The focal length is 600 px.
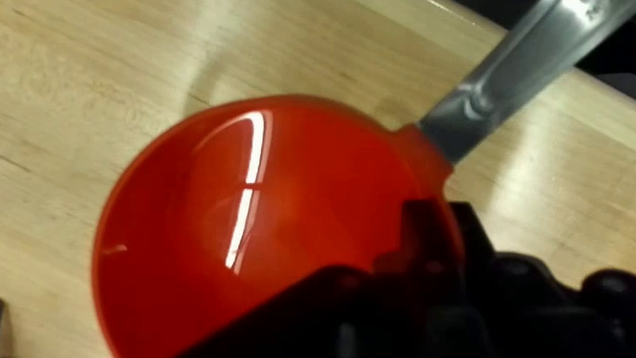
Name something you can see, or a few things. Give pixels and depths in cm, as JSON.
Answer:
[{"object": "red scoop", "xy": [256, 213], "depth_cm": 18.0}, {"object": "metal handle", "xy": [572, 20], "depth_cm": 14.3}]

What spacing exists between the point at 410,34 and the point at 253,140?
0.12 meters

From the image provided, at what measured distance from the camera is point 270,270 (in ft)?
0.60

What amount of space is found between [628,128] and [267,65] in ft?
0.54

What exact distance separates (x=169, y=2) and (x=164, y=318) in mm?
148

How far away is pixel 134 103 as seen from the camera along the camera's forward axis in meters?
0.27

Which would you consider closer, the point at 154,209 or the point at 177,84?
the point at 154,209

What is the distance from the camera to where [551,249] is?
0.904 ft

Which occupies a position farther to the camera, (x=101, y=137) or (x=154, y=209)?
(x=101, y=137)

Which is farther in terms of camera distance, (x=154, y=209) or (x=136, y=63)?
(x=136, y=63)

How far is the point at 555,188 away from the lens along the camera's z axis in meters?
0.27

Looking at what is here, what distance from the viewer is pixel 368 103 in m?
0.27

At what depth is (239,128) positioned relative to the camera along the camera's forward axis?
0.17m

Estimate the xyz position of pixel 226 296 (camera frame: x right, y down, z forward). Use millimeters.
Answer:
(-27, 36, 182)

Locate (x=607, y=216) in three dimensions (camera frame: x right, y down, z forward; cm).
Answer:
(13.3, 1.7, 27.3)

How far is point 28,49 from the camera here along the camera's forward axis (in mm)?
263

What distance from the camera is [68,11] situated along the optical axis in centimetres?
26.0

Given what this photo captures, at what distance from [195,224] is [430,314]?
95mm
